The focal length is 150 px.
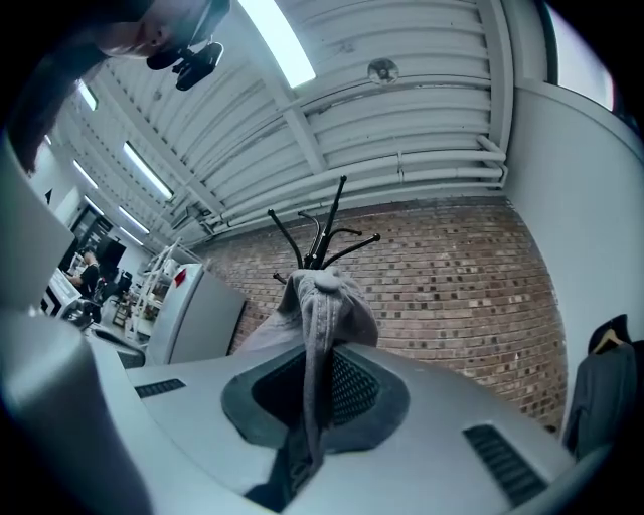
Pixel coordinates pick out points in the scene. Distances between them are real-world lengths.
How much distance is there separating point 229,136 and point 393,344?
8.266 ft

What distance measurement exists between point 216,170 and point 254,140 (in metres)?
0.826

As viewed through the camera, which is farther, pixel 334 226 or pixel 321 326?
pixel 334 226

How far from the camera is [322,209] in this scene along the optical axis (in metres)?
1.696

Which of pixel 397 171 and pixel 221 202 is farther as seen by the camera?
pixel 221 202

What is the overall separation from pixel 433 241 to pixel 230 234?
2807 mm

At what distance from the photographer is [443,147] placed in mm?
1124

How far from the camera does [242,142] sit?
4.603 feet

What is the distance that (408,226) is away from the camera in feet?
3.992

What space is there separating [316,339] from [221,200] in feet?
9.593

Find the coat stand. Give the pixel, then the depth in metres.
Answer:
(319,234), 0.552 metres

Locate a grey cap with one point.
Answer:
(322,303)

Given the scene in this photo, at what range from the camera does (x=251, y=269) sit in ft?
5.427

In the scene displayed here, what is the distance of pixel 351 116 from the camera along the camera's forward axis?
1096 mm

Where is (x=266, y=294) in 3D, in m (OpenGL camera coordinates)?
(-0.540, -0.357, -1.367)

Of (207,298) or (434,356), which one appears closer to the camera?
(434,356)

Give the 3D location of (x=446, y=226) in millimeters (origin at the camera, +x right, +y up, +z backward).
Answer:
(1045, 254, -1073)

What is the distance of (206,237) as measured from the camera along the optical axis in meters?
2.610

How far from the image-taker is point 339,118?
112.9cm
